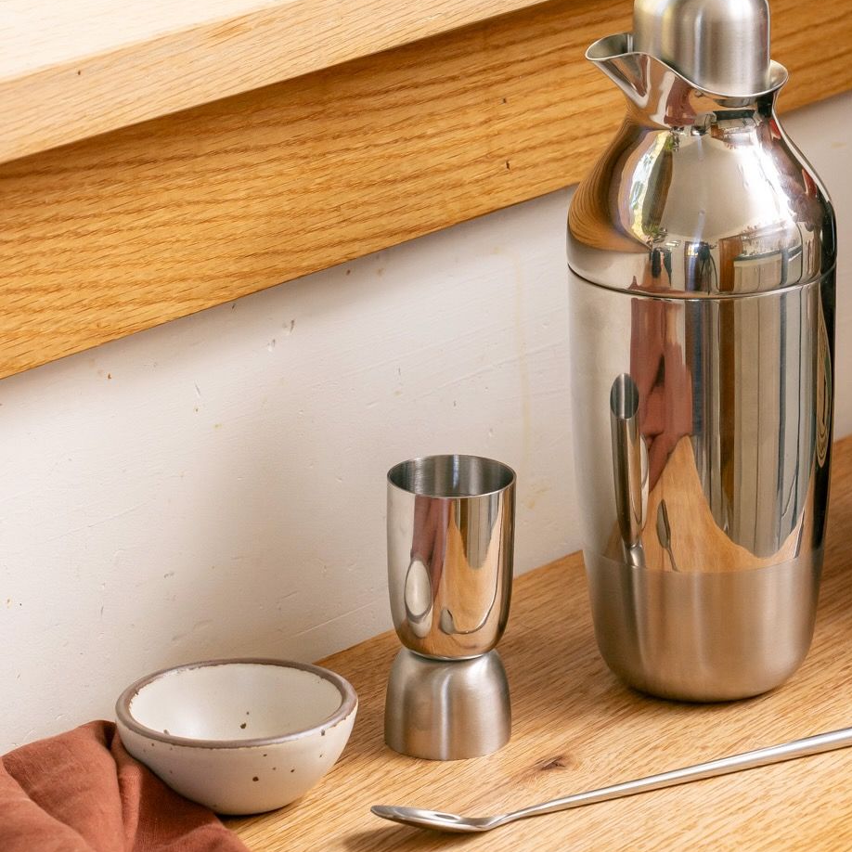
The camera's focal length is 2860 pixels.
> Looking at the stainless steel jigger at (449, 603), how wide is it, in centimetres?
3.7 cm
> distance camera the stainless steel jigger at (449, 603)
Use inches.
36.1 in
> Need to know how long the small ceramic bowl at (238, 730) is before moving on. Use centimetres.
7.4 cm
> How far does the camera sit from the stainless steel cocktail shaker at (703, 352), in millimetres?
907 mm
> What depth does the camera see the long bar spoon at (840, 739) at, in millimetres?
935 mm
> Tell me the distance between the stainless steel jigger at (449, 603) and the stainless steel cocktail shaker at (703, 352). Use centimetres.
11.5 cm
